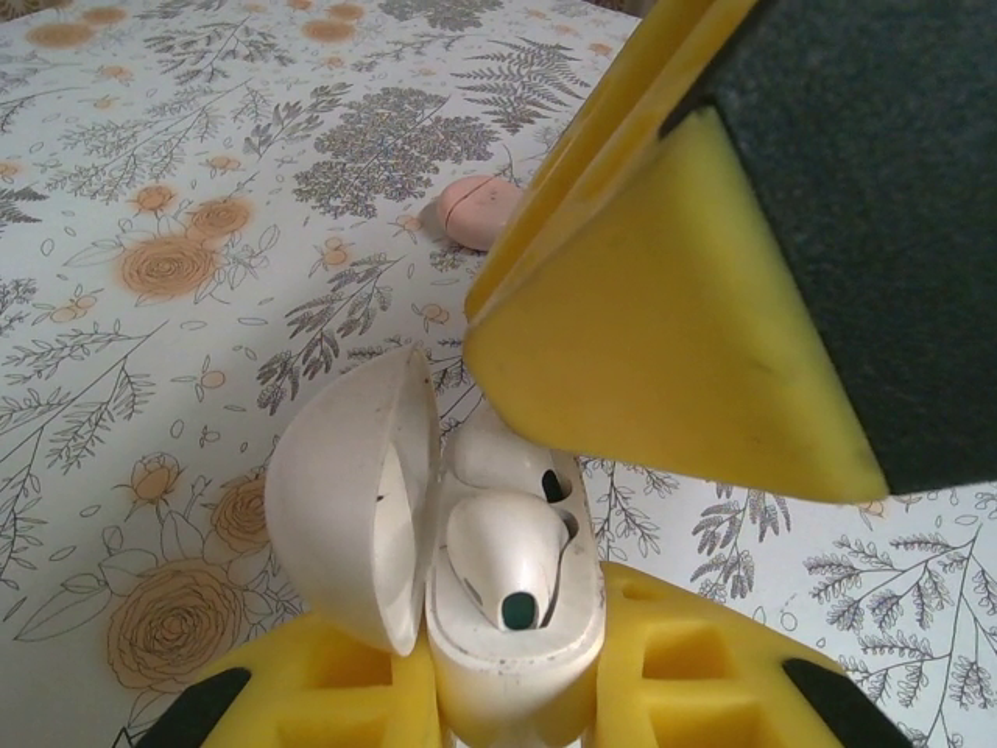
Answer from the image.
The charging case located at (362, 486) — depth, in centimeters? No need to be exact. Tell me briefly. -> About 6 centimeters from the camera.
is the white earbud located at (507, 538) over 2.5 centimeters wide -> no
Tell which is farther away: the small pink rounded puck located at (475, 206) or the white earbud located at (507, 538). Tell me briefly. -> Looks like the small pink rounded puck.
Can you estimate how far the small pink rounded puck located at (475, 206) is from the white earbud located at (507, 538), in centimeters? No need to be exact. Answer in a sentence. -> The distance is about 27 centimeters.
